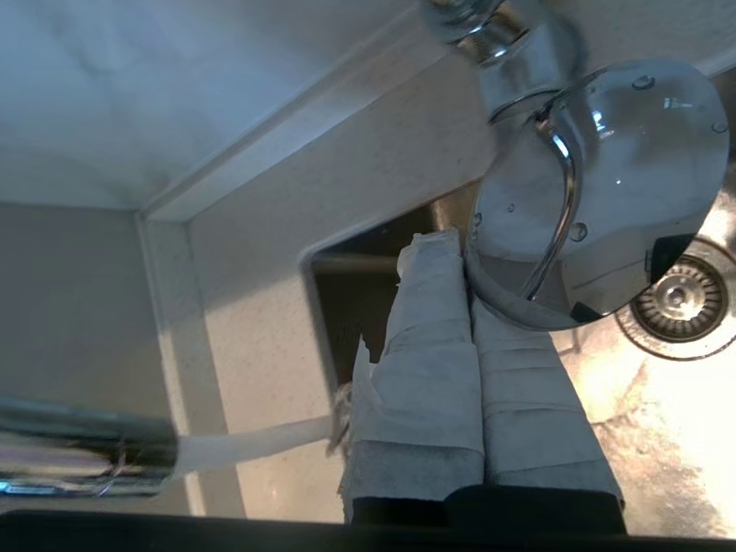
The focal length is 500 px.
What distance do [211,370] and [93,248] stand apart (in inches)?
6.54

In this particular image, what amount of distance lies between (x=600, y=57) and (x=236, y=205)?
0.353 m

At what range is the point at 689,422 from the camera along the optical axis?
43.0 centimetres

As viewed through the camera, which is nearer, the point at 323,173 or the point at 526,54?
the point at 526,54

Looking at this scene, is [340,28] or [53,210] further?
[53,210]

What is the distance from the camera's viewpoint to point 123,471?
0.141 metres

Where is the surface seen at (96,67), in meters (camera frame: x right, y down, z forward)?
(-0.177, -0.137, 0.339)

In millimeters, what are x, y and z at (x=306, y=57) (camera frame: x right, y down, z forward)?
(-44, -157, 361)

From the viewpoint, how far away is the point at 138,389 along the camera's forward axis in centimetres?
50.1

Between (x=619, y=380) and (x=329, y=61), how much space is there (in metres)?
0.398

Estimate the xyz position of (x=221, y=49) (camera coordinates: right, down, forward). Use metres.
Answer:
(-0.098, -0.153, 0.342)

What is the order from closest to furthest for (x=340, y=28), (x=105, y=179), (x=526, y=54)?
(x=526, y=54) < (x=340, y=28) < (x=105, y=179)

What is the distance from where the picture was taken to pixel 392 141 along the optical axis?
382mm

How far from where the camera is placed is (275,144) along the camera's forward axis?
0.437 m

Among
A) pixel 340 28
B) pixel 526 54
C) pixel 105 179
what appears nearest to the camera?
pixel 526 54

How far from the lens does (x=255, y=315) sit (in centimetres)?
48.8

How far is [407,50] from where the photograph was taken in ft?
1.150

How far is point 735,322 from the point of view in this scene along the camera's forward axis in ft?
1.327

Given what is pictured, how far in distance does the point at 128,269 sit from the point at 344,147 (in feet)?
0.884

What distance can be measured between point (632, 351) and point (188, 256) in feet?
1.548

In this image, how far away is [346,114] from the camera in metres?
0.407

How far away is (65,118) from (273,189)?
16.4 centimetres

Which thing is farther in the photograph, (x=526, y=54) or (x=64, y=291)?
(x=64, y=291)
